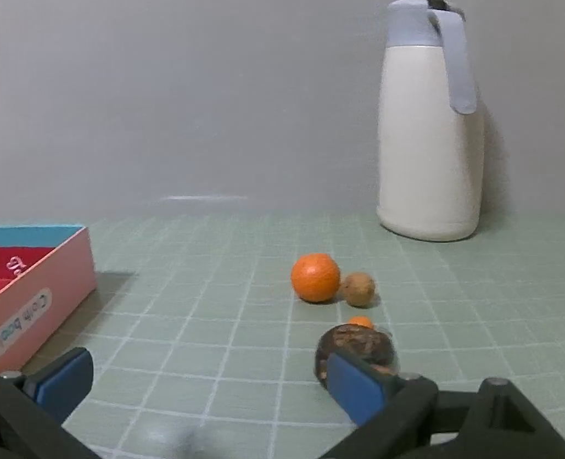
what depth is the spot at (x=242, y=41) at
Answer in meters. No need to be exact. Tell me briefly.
From where the picture was taken, the spot at (x=242, y=41) is about 0.53 m away.
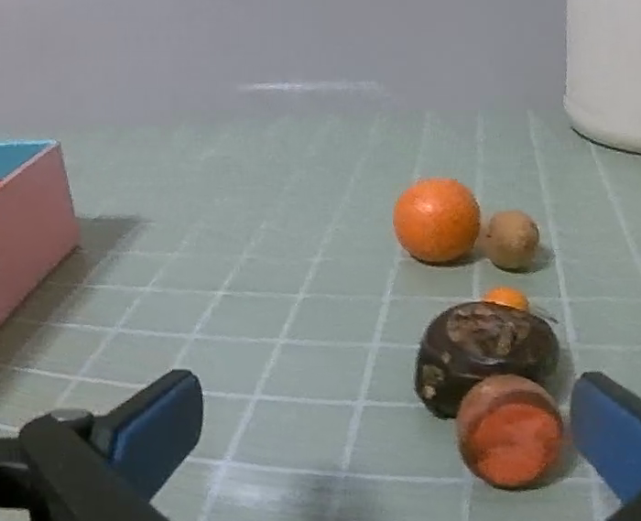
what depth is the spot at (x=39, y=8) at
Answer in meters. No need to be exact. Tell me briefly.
From where the picture was taken, the spot at (x=39, y=8) is about 0.61 m away.
